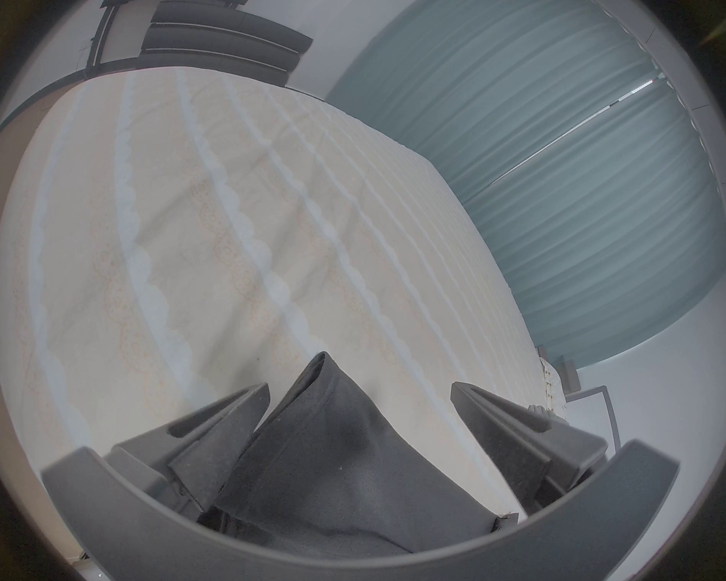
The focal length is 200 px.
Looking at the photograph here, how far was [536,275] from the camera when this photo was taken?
1.17m

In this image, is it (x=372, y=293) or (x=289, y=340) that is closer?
(x=289, y=340)

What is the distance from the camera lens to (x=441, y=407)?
0.20 meters

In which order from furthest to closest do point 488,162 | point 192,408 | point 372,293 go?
point 488,162
point 372,293
point 192,408

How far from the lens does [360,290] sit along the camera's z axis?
19.0cm

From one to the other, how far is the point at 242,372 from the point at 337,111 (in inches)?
23.83

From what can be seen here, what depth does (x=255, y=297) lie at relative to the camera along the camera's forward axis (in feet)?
0.40

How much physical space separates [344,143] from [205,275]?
0.35 meters

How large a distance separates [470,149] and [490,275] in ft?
3.45

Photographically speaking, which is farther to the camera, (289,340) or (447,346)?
(447,346)

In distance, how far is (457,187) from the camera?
124.9 cm

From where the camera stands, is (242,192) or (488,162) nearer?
(242,192)

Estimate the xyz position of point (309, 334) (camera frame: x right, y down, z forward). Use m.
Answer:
(-0.038, 0.031, 0.138)

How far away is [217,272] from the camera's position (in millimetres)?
111

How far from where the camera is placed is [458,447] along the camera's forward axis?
18.7cm

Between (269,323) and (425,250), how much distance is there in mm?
282

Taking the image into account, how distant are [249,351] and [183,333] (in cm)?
4.0

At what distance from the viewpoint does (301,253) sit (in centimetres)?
16.1

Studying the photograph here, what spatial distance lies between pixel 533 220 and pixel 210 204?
1635mm

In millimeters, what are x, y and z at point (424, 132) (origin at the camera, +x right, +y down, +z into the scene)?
(458, -1165, 1198)

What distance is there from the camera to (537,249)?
110.5cm

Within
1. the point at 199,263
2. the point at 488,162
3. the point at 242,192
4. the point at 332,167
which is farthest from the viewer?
the point at 488,162

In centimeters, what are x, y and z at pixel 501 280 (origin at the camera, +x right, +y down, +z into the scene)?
(64.1, -4.5, 81.1)
